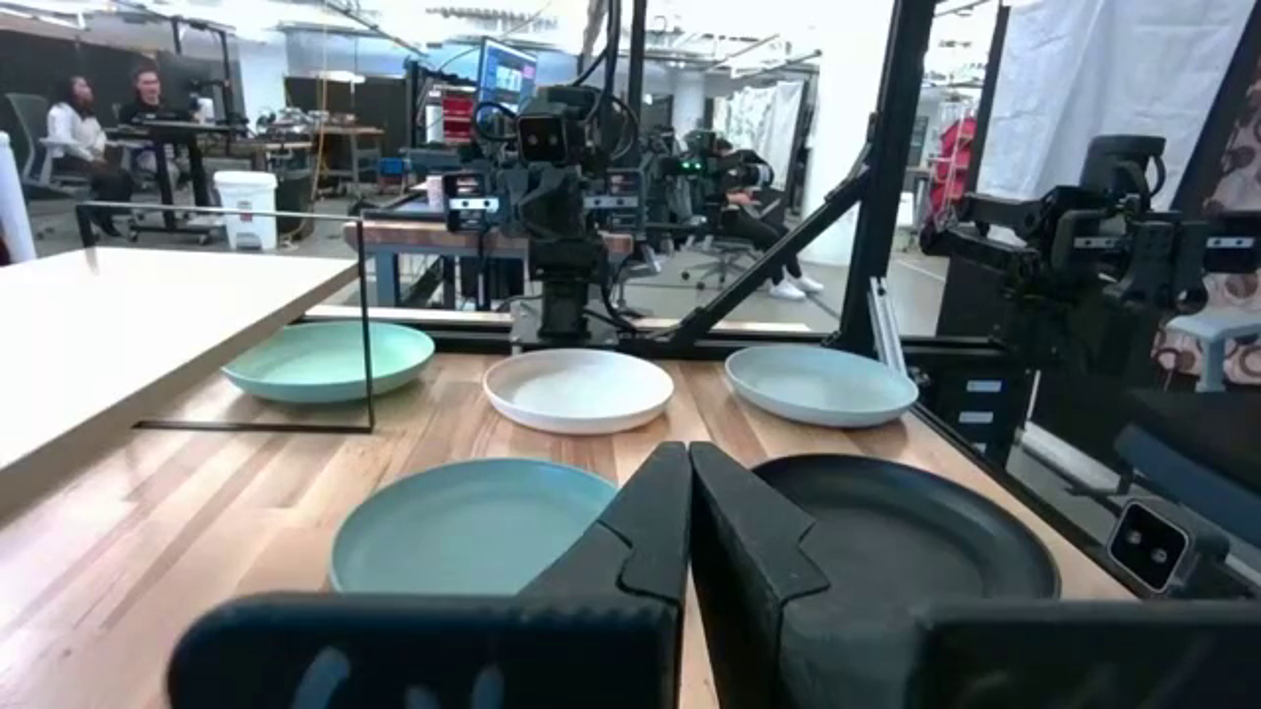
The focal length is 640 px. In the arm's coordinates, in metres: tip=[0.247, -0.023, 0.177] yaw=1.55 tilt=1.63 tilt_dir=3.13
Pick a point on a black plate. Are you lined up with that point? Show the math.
Black plate: pixel (913, 542)
Going straight down, the gripper lands: below the image
Gap right in the image ~ 0.185 m
Gap up in the image ~ 0.278 m
Image right, in the arm's axes = (cos(yaw), sin(yaw)) = (cos(1.55), sin(1.55)) = (0.021, 1.000)
Image up, in the arm's axes = (-sin(yaw), cos(yaw)) = (-1.000, 0.021)
Move = gap right * image right + gap up * image up = 0.185 * (0.021, 1.000) + 0.278 * (-1.000, 0.021) = (-0.274, 0.191) m
Target = tip + move = (0.247, -0.023) + (-0.274, 0.191) = (-0.027, 0.168) m
Length of the move = sqrt((-0.274)**2 + 0.191**2) = 0.334 m
Lined up (within 0.02 m)? 0.334 >= 0.02, so no
